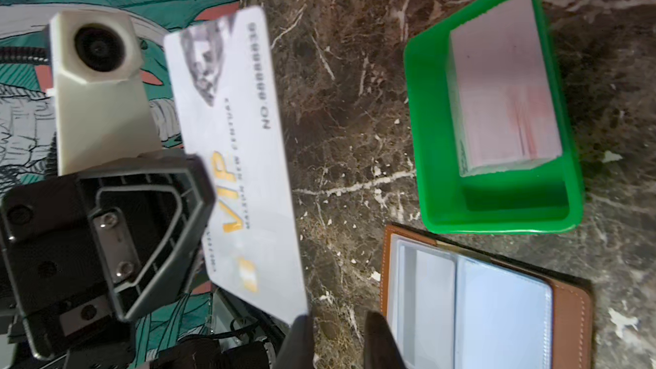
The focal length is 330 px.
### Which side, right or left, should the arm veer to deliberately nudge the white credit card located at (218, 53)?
Left

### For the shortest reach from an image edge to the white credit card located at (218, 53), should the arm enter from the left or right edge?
Left

